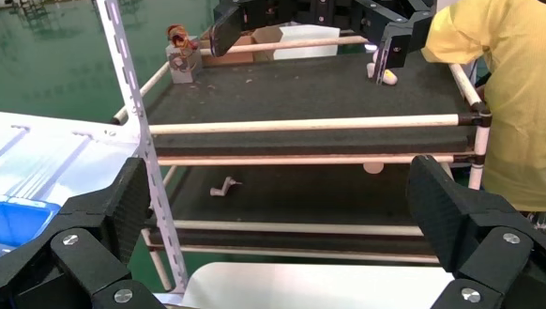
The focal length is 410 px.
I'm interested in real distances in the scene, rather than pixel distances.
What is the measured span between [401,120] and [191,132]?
624 millimetres

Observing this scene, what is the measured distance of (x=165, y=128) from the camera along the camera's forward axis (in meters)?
1.290

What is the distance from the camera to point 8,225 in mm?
441

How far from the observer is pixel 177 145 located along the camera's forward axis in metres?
1.263

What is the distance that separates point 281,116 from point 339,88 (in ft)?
0.914

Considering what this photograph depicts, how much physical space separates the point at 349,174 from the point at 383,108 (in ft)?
1.568

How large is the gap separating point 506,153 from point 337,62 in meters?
0.758

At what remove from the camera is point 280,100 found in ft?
4.789

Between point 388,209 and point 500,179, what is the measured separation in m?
0.388

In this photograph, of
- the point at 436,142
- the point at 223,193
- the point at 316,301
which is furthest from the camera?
the point at 223,193

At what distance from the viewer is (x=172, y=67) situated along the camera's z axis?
1707mm

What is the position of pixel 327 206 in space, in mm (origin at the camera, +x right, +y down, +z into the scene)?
(206, 195, 1566)

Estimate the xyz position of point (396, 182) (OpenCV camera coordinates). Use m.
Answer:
(0.501, 0.114, 1.695)

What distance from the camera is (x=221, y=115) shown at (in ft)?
4.614

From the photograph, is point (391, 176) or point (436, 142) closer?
point (436, 142)

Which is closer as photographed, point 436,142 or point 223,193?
point 436,142

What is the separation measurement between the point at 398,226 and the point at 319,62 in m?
0.759

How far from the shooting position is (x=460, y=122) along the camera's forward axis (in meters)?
1.146

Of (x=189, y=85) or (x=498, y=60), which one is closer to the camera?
(x=498, y=60)

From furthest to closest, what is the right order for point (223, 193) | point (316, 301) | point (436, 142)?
1. point (223, 193)
2. point (436, 142)
3. point (316, 301)

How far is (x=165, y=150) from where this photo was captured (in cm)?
127.5

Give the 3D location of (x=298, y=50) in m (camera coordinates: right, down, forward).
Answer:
(0.129, -0.532, 2.086)

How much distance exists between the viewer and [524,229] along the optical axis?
11.4 centimetres
